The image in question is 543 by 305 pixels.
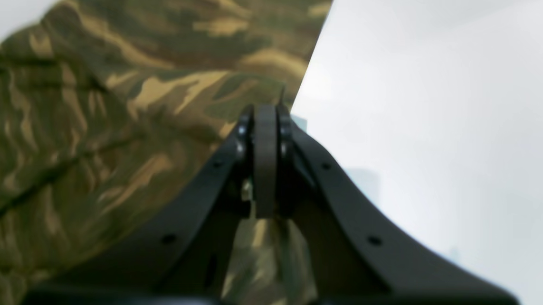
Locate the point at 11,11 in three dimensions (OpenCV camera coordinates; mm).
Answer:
(-250, -136, 242)

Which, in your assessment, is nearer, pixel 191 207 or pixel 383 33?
pixel 191 207

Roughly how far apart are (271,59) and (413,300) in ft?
0.594

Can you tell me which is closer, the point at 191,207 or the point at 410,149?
the point at 191,207

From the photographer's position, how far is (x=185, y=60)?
0.678 ft

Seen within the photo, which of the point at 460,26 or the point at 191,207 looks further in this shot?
the point at 460,26

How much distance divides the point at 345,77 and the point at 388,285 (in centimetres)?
16.7

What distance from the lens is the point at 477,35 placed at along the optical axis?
172mm

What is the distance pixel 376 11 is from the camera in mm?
182

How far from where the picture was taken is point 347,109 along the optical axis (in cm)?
19.1

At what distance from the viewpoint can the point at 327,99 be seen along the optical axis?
0.193 meters

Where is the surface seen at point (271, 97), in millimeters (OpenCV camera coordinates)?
(0, -41, 192)

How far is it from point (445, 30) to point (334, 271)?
0.616 ft

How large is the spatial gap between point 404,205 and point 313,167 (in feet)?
0.457

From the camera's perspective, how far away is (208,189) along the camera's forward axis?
0.241 feet

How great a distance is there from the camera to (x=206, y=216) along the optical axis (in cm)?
6.4

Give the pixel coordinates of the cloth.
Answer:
(108, 94)

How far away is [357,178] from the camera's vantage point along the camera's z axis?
193mm
